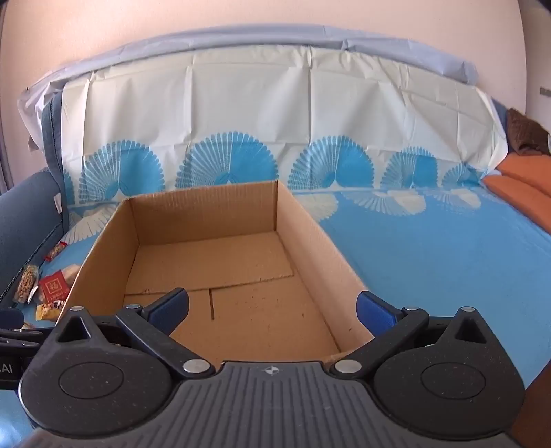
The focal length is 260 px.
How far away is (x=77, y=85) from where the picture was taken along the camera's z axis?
49.3 centimetres

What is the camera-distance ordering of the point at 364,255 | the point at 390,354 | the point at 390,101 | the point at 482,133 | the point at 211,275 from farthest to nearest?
1. the point at 482,133
2. the point at 390,101
3. the point at 364,255
4. the point at 211,275
5. the point at 390,354

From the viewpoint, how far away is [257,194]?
0.447m

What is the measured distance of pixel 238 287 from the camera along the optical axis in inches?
14.49

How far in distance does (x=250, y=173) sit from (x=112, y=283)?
0.474 m

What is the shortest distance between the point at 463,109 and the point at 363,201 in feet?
2.157

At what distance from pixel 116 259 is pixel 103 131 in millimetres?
437

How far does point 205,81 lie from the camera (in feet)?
1.891

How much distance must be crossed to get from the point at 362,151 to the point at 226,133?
0.398 m

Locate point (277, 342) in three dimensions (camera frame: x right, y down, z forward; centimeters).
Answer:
(0.6, 13.1, 28.3)

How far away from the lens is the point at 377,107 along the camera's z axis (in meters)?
0.679

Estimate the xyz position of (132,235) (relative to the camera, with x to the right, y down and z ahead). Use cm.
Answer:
(-24.7, 0.9, 41.0)

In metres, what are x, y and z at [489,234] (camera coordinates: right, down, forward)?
(0.604, 0.011, 0.529)

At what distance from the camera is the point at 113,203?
1.940 ft

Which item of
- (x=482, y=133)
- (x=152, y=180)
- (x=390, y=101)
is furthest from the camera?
(x=482, y=133)

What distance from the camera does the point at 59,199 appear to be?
0.527m

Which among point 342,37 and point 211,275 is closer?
point 211,275

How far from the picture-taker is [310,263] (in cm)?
33.8

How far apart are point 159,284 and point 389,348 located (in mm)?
369

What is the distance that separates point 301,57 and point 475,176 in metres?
0.835

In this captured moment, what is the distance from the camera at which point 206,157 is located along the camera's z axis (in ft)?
2.079

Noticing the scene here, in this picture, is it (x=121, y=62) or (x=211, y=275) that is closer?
(x=211, y=275)

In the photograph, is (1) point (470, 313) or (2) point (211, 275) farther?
(2) point (211, 275)
